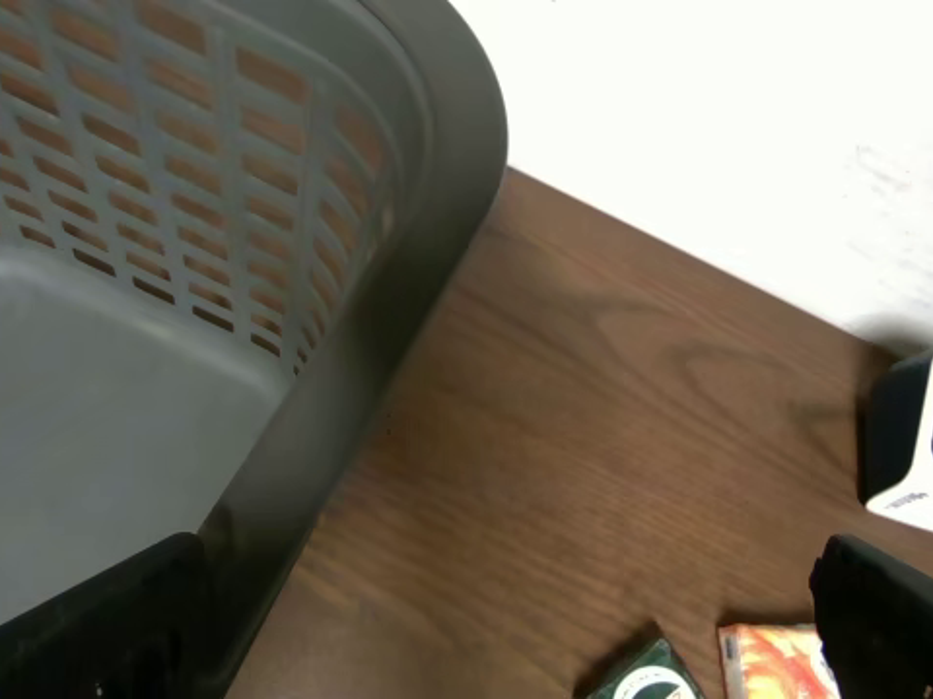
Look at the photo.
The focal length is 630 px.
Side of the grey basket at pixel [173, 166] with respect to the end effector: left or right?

left

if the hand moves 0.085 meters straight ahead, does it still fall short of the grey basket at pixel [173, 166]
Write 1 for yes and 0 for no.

1

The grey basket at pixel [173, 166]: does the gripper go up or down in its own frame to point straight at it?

up

